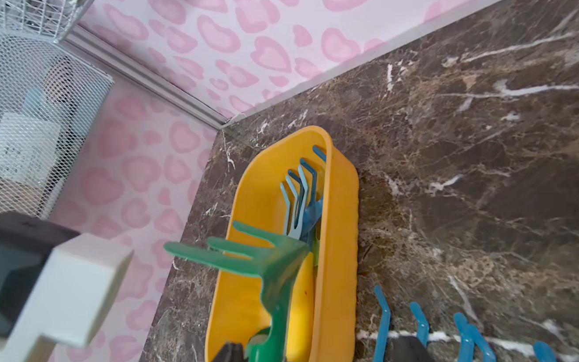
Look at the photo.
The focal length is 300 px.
Tell me: pixel 204,312 or pixel 562,285, which is nearer the camera?
pixel 562,285
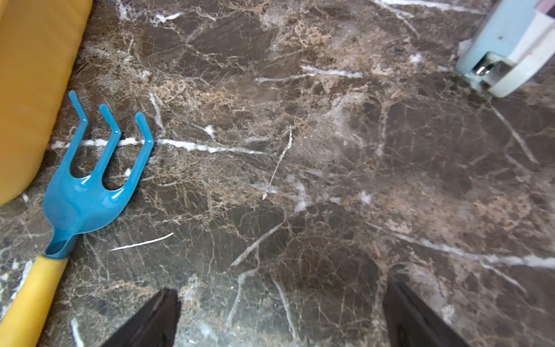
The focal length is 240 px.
Tell me: pixel 51,102 or pixel 341,151, which is nearer the camera?
pixel 341,151
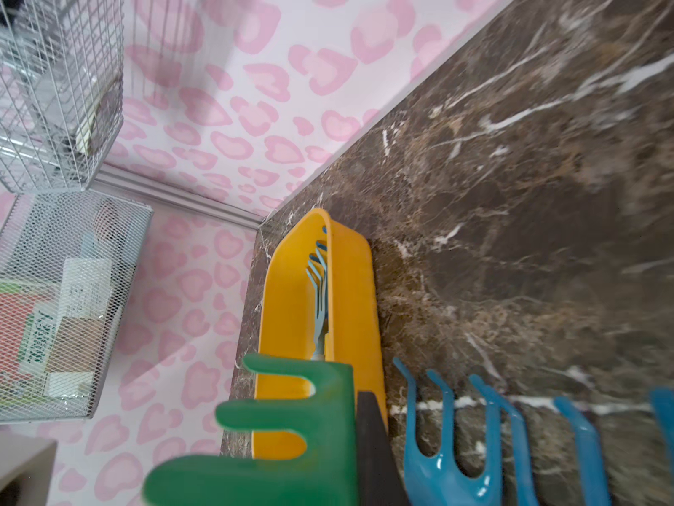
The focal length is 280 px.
Tell me: pixel 127,153 or pixel 391,352, which is nearer the camera?
pixel 391,352
